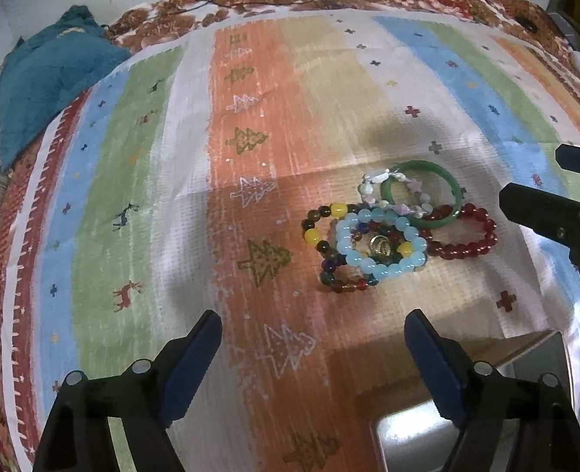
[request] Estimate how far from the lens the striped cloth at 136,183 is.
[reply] 25.7 centimeters.
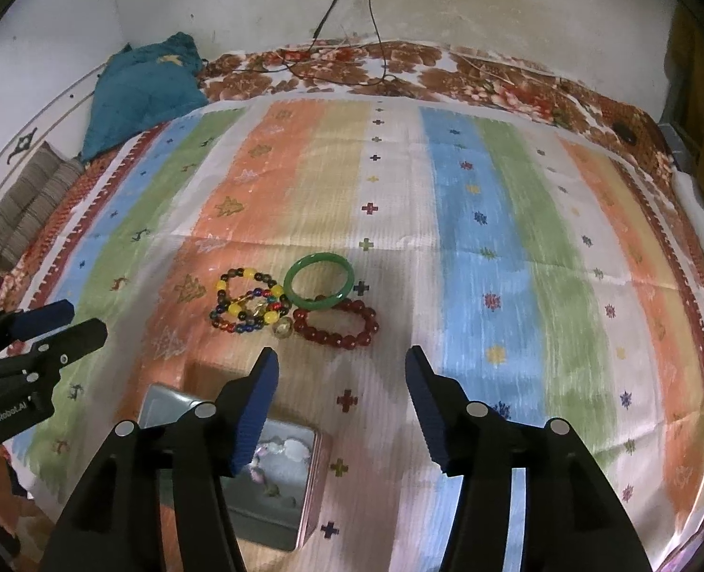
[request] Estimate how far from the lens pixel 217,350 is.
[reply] 25.9 centimeters.
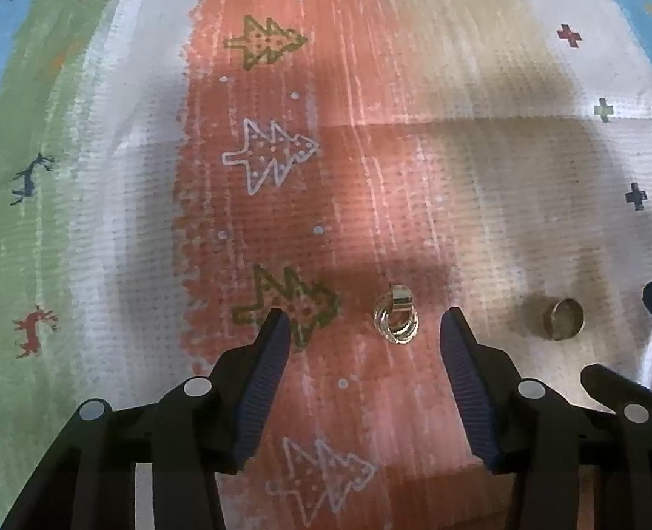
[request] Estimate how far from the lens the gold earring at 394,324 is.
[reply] 14.4 centimeters.
